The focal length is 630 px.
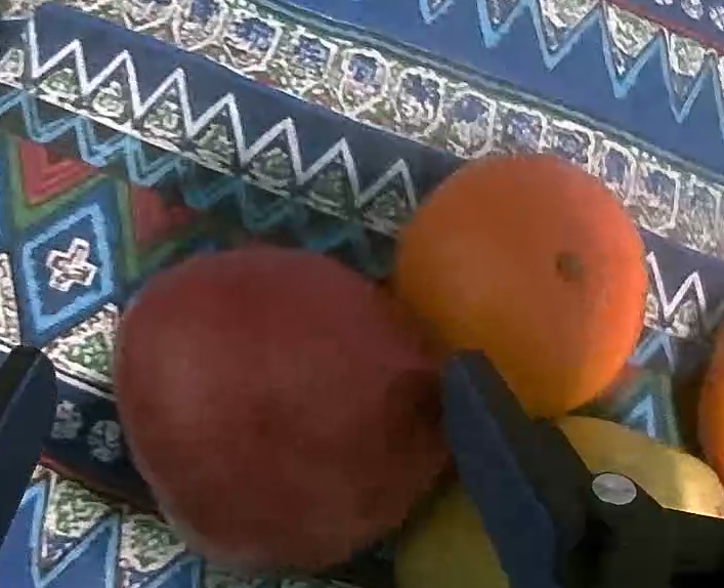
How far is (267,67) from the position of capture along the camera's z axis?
18.0cm

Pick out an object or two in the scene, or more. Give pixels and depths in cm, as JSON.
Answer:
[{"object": "dull red apple", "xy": [278, 408], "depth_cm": 11.7}]

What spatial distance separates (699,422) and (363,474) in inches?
4.35

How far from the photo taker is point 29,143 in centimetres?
16.1

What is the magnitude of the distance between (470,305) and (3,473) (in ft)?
0.315

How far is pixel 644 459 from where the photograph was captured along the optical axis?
4.67 inches

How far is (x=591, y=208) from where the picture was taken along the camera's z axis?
0.456ft

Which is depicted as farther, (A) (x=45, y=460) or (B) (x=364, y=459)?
(A) (x=45, y=460)

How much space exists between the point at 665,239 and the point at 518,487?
139mm

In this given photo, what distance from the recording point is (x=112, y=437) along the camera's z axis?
0.160 metres

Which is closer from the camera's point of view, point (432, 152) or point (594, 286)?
point (594, 286)

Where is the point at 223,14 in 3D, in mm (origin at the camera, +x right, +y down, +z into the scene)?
(-41, -86, 179)

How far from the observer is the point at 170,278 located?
131 millimetres

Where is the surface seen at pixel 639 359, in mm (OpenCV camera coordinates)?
(88, 23, 187)

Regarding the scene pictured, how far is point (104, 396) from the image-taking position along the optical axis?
0.531 feet

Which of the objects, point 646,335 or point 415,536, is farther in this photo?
point 646,335

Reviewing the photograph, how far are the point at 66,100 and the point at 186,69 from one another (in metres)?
0.038

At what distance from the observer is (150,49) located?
0.170m
